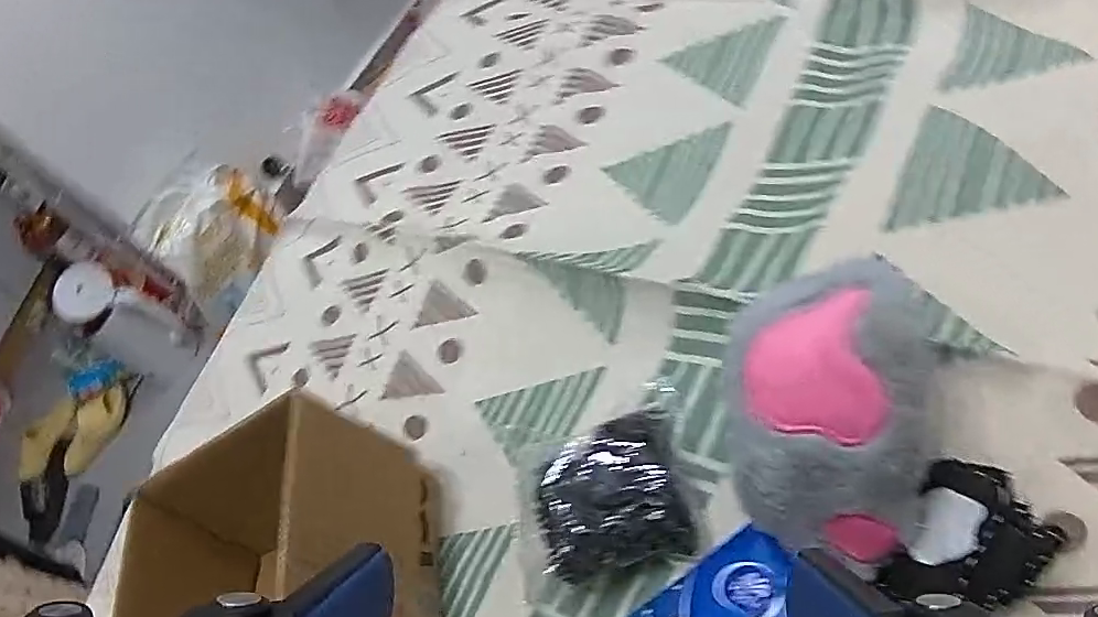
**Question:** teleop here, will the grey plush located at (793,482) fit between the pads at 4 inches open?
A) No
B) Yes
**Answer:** B

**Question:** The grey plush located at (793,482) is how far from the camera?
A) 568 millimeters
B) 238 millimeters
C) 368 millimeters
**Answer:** B

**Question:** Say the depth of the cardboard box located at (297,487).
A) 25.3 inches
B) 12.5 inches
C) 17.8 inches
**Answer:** B

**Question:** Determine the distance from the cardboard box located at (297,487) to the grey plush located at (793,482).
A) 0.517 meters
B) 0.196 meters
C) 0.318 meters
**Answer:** B

